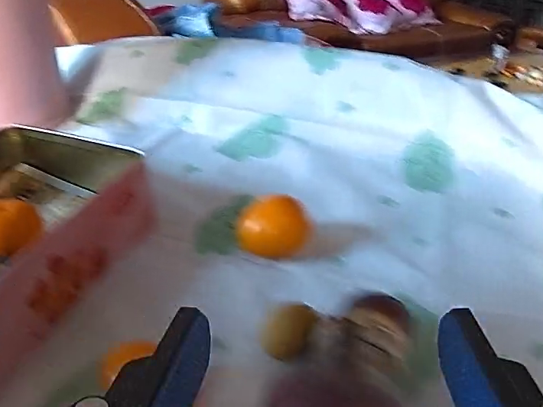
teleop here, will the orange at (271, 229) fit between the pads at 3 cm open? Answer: no
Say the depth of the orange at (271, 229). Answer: 25.6 cm
